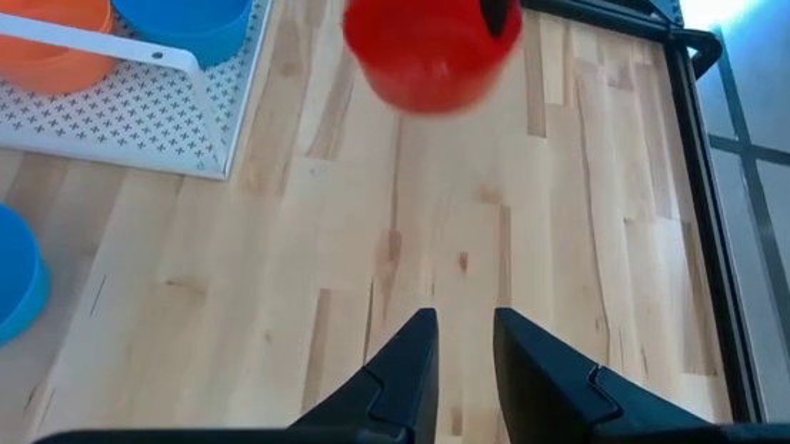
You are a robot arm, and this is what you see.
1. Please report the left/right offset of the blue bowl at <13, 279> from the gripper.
left: 31.5 centimeters
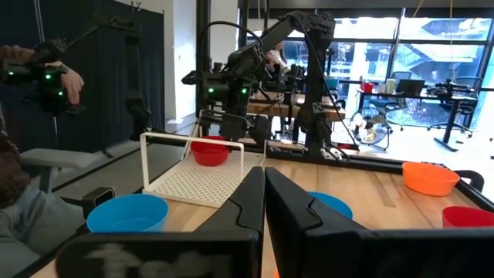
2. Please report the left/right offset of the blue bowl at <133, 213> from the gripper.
left: 21.1 centimeters
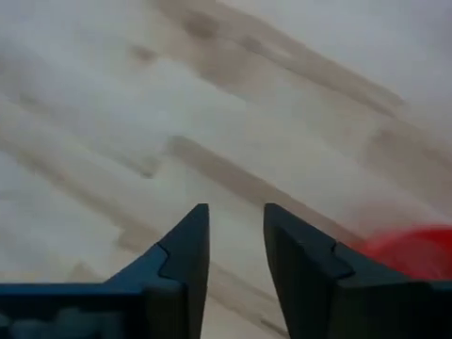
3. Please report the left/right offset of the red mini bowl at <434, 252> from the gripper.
right: 13.5 centimeters
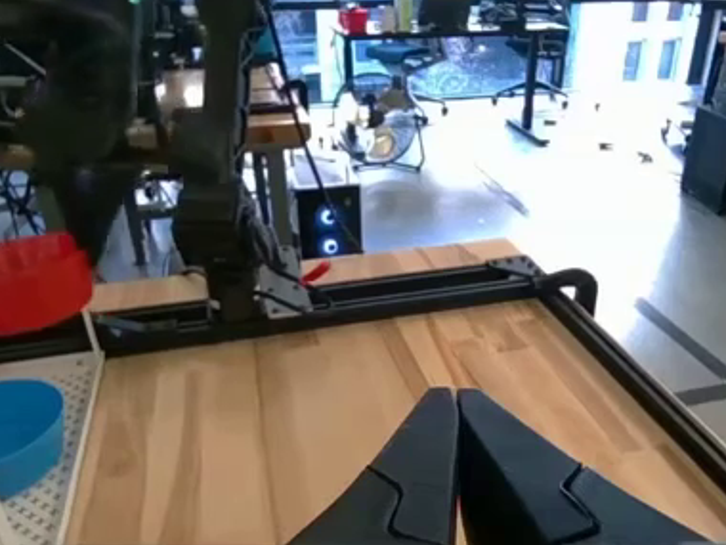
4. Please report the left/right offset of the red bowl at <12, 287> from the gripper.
left: 28.8 centimeters
